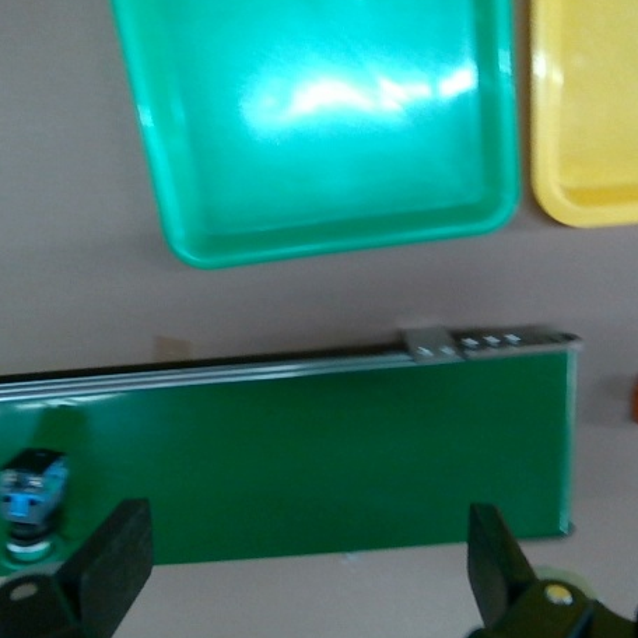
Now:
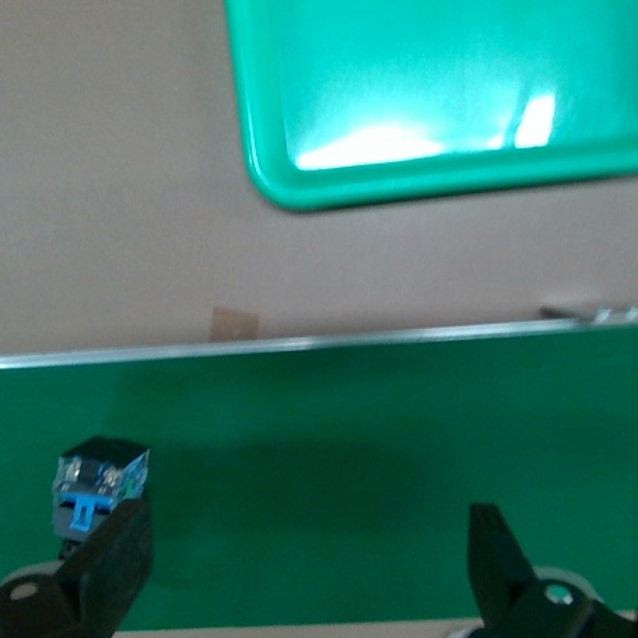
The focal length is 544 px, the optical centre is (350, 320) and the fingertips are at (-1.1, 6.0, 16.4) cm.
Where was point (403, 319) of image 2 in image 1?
[297, 342]
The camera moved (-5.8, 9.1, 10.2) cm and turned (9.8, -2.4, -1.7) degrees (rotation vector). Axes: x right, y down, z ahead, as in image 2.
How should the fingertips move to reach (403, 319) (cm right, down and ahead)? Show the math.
Match in image 1: (297, 342)
Lens distortion: small
Corrected for the turn = (297, 342) rotated by (-9.8, 2.4, 1.7) degrees = (317, 435)
Shift in y = 435 − 319 = 116 px
Pixels from centre = 435 − 320 = 115 px
Depth = (focal length × move down − pixels from centre × move ahead) / shift = (544 × 9.1 − 115 × 10.2) / 116 = (4950.4 − 1173) / 116 = 3777.4 / 116 = 32.6 cm
Right of the camera = (x − centre x) × depth / focal length = (403 − 350) × 32.6 / 544 = 3.2 cm
Down from the camera = (y − centre y) × depth / focal length = (319 − 320) × 32.6 / 544 = -0.1 cm
From the fingertips = (right, down, depth) − fingertips = (3.2, -0.1, 32.6) − (-1.1, 6.0, 16.4) = (4.3, -6.1, 16.2) cm
Would the fingertips close on that exact spot? no
